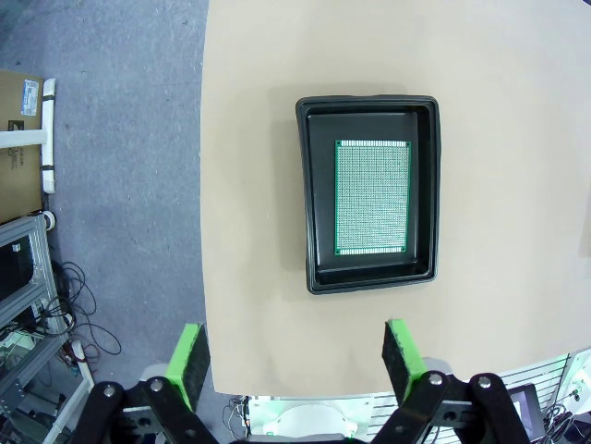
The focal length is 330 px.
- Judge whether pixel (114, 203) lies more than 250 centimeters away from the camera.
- Nope.
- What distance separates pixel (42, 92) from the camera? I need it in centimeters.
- ~101.5 centimeters.
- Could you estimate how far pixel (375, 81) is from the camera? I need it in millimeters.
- ~309 millimeters.
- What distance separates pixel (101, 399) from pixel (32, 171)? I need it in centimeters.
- ~145.3 centimeters.
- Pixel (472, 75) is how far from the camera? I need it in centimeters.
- ~30.8 centimeters.
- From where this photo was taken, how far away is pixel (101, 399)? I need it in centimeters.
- ~8.5 centimeters.
